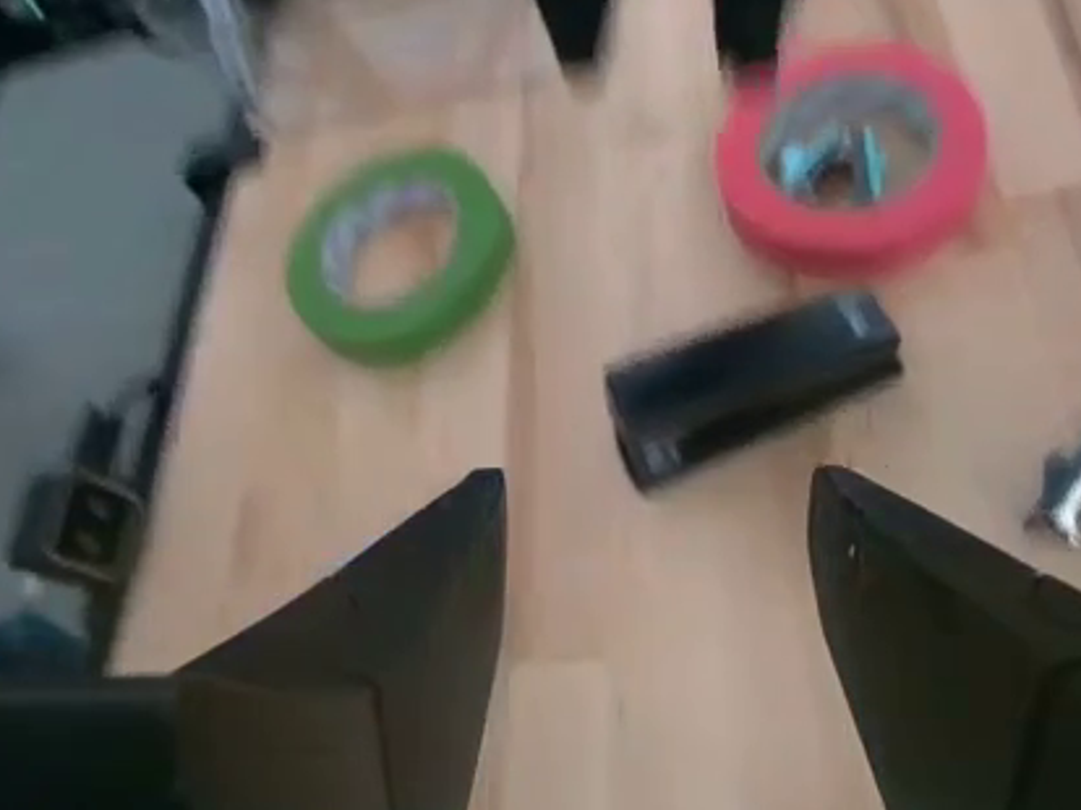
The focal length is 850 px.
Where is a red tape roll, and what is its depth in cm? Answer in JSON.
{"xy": [834, 244], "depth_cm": 36.2}
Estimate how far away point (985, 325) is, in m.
0.348
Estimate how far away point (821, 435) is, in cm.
34.7
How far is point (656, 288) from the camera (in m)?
0.406
